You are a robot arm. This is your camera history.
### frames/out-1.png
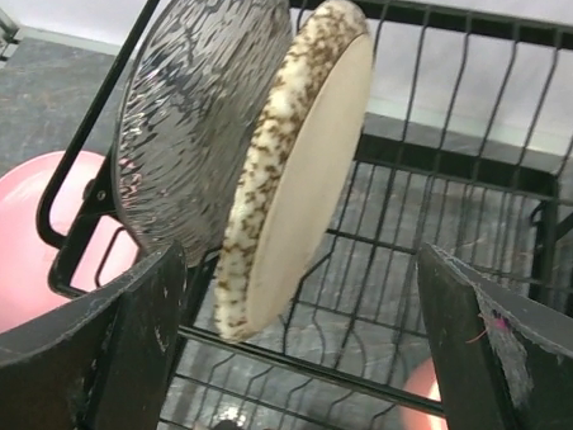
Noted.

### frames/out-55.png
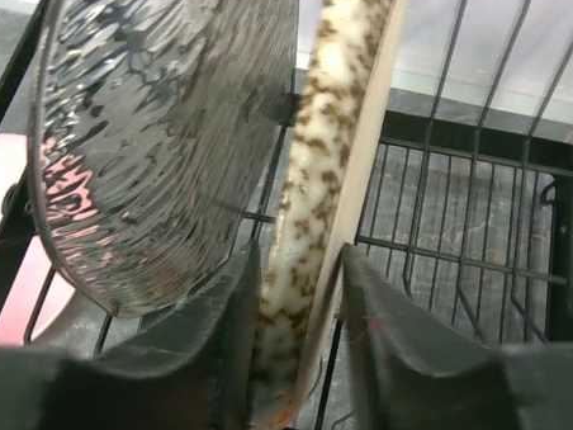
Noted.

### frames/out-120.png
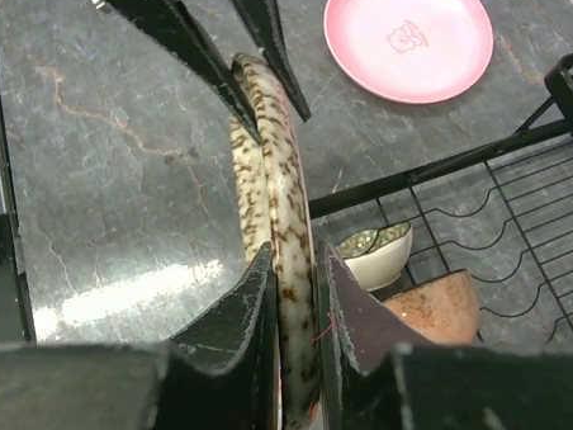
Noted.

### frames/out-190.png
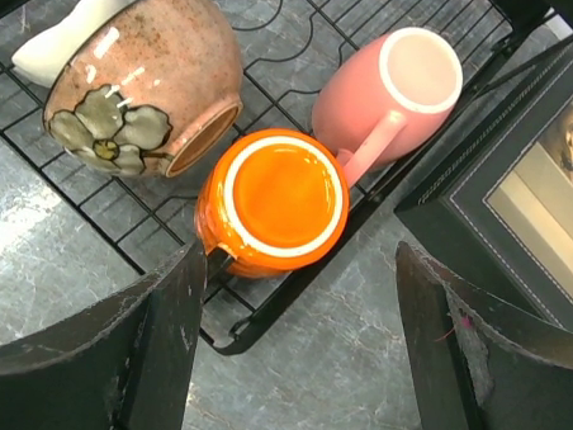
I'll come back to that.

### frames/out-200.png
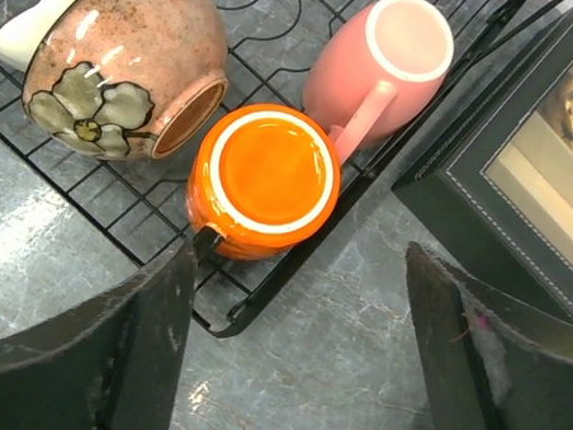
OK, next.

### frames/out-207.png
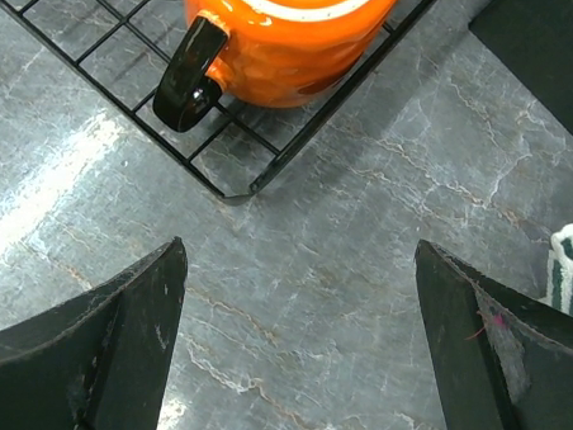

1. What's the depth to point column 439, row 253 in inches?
5.2
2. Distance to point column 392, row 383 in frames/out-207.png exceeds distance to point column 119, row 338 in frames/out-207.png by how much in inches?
6.8
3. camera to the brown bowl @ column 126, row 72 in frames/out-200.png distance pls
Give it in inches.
9.7
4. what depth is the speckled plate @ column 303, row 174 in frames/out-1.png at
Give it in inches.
7.7
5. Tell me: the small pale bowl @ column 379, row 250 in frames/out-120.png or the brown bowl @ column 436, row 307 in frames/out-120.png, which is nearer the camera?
brown bowl
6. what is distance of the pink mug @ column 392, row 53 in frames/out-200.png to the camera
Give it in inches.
11.2
